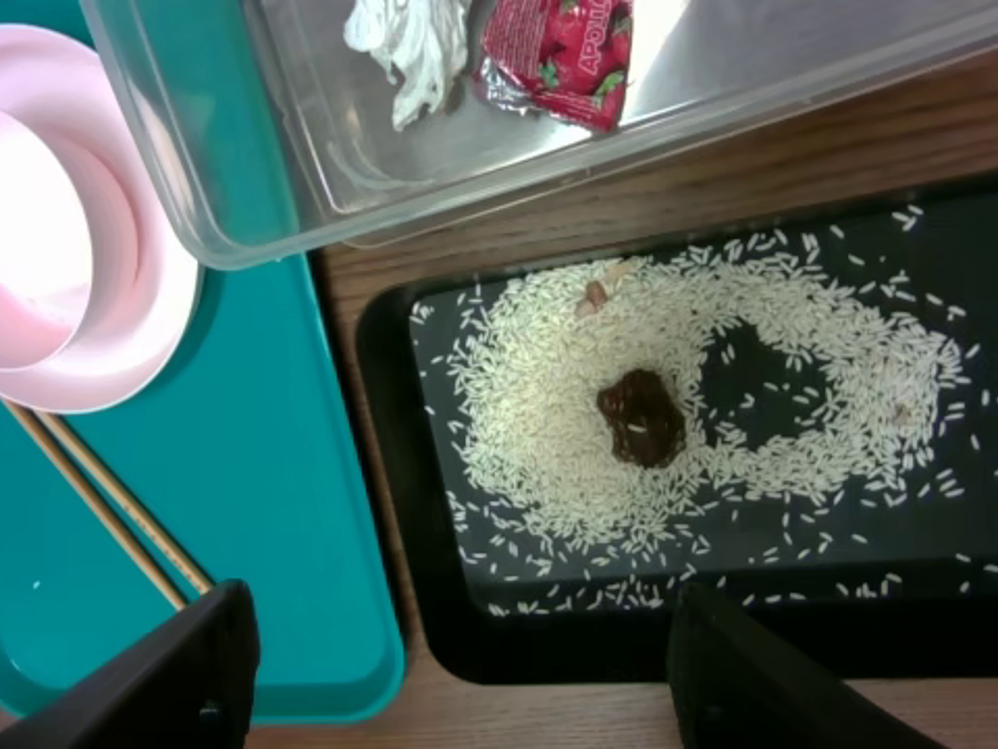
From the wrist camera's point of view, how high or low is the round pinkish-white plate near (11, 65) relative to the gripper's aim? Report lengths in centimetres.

7.2 up

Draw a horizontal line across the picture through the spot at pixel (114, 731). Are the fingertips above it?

yes

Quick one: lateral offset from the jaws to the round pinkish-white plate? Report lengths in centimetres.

21.7 left

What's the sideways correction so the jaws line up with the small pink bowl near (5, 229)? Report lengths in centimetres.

23.8 left

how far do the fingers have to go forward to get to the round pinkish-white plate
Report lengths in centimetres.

28.0

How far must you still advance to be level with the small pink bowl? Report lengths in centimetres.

27.3

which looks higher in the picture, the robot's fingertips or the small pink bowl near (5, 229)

the small pink bowl near (5, 229)

